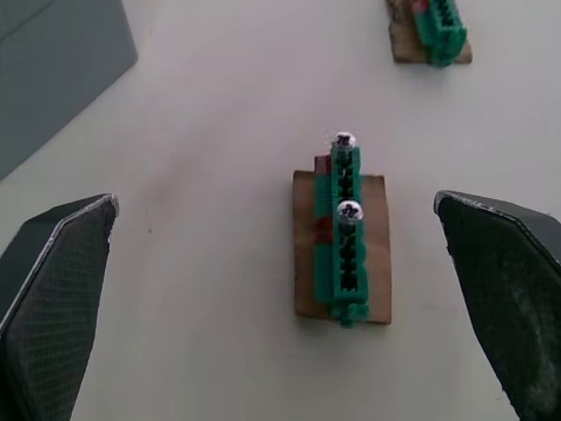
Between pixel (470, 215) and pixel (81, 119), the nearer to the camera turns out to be pixel (470, 215).
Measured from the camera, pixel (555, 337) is 2.7 in away.
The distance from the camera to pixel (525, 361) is 3.0 in.
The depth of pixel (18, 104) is 5.3 in.
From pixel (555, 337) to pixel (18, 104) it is 5.8 in.
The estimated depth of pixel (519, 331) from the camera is 3.0 in.
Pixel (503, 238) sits 3.1 in from the camera.
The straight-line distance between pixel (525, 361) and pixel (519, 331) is 0.2 in.
